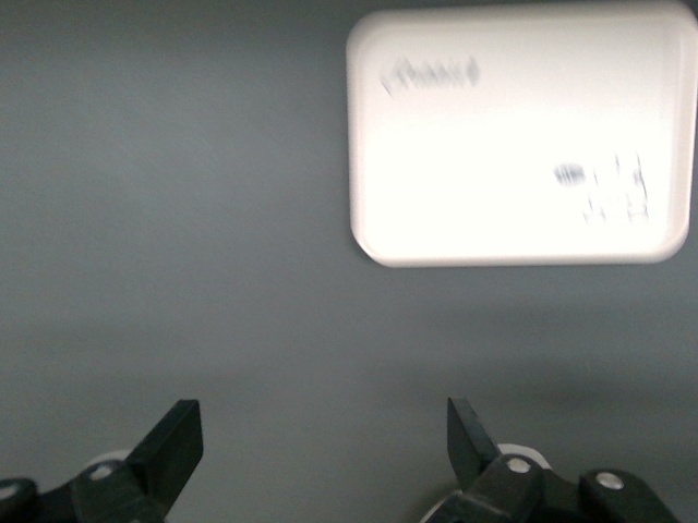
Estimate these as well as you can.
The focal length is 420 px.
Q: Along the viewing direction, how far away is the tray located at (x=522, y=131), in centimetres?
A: 38.8 cm
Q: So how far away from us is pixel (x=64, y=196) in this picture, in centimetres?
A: 41.7 cm
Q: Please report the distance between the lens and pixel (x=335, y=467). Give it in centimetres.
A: 43.4 cm
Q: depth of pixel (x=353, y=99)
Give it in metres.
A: 0.392 m
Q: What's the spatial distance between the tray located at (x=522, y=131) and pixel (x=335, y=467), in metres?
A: 0.379 m
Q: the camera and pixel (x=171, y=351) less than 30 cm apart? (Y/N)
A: N
